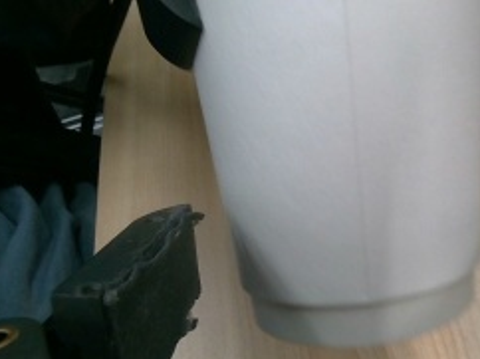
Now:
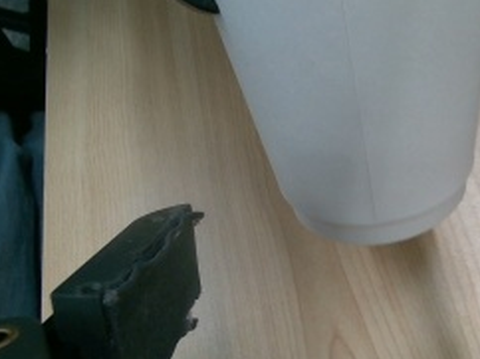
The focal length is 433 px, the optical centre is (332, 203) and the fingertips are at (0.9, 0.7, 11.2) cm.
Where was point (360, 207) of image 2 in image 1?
[353, 277]
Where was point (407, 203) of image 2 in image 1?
[409, 274]
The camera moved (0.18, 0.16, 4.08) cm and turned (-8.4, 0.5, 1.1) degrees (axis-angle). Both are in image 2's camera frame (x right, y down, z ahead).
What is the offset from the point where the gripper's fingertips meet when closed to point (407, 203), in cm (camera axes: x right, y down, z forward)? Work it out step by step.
Match in image 1: (409, 274)
Lens distortion: small
With the camera's turn undone = (409, 274) rotated by (8.4, -0.5, -1.1) degrees = (405, 208)
Disparity in y = 208 - 203 = 5 px, too small to triangulate
Estimated depth ≈ 12.2 cm
Right of the camera = (x - centre x) * depth / focal length = (407 - 332) * 12.2 / 433 = 2.1 cm
Down from the camera = (y - centre y) * depth / focal length = (203 - 203) * 12.2 / 433 = 0.0 cm
From the fingertips = (right, down, depth) - fingertips = (2.1, 0.0, 12.2) - (0.9, 0.7, 11.2) = (1.2, -0.7, 1.0) cm
Would closing now pinch that exact spot? maybe
